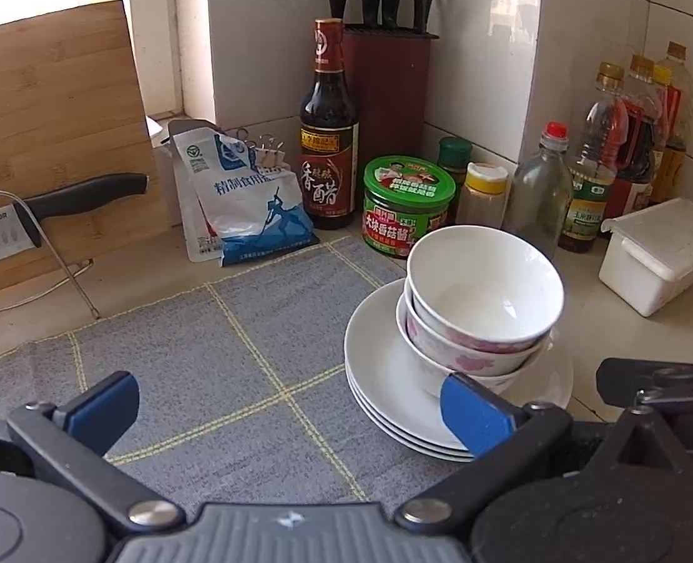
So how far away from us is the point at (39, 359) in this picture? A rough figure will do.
14 in

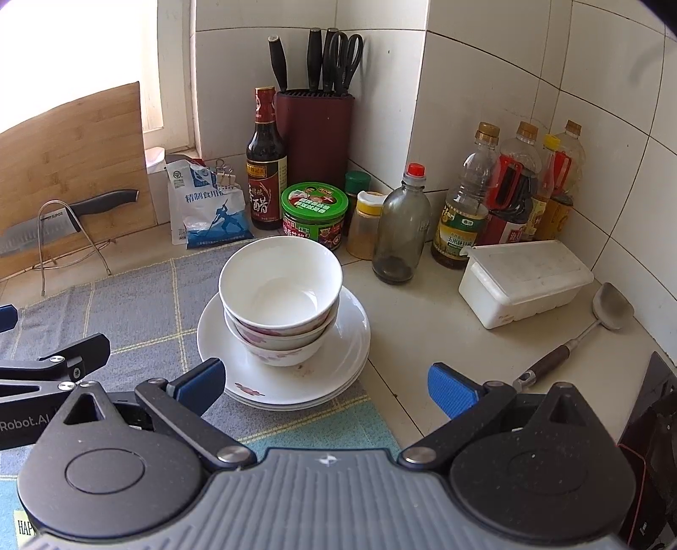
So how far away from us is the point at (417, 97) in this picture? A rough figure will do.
14 in

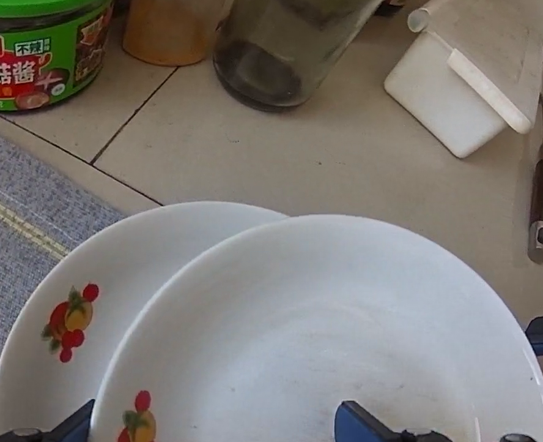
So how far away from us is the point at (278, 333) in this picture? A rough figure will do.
6 in

